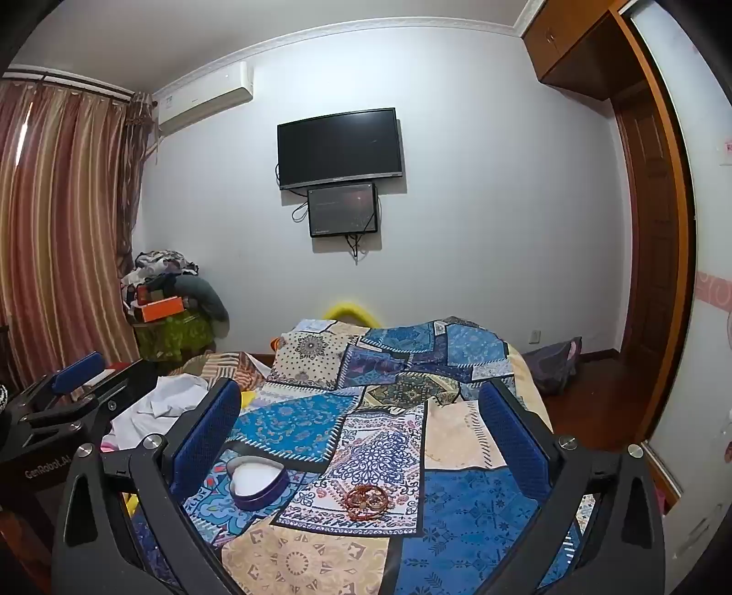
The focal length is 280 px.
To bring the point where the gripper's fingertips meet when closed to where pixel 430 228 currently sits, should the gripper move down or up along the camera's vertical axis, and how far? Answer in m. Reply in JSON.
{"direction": "up", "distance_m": 0.469}

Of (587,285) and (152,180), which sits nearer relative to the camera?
(587,285)

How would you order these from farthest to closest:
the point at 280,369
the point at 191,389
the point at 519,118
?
1. the point at 519,118
2. the point at 191,389
3. the point at 280,369

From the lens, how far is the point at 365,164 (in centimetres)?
147.0

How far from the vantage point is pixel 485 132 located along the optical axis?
1372 mm

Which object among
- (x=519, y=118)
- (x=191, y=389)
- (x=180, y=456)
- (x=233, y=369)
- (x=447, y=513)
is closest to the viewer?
(x=180, y=456)

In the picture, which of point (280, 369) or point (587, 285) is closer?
point (280, 369)

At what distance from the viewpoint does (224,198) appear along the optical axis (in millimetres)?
1702

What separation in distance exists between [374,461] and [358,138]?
5.217 feet

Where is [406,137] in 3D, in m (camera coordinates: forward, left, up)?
(1.460, -0.293, 0.980)

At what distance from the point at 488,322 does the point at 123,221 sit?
277.0 cm

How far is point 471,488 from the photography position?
0.294 m

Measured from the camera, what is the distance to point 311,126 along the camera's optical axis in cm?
145.2

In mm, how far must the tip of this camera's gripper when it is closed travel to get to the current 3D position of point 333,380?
714

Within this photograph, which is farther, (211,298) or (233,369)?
(211,298)

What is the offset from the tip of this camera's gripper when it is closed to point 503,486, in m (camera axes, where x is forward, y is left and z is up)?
(0.152, -0.194, -0.208)

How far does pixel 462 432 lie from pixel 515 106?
1915 mm

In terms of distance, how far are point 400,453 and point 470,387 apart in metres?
0.372

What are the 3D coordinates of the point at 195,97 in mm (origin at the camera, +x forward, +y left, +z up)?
(1405, 1182, 1508)

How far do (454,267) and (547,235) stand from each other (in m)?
0.671

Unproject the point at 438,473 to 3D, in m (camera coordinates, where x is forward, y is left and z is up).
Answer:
(0.331, -0.115, -0.239)

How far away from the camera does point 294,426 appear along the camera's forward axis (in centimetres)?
51.7

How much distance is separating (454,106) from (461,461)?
1.816 m

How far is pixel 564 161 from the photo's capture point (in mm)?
1309

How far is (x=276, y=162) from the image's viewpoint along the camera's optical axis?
1.600 meters

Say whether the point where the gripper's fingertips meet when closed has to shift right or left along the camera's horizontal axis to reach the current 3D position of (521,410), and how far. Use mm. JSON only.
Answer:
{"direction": "right", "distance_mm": 57}

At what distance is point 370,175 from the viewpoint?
1.480 metres
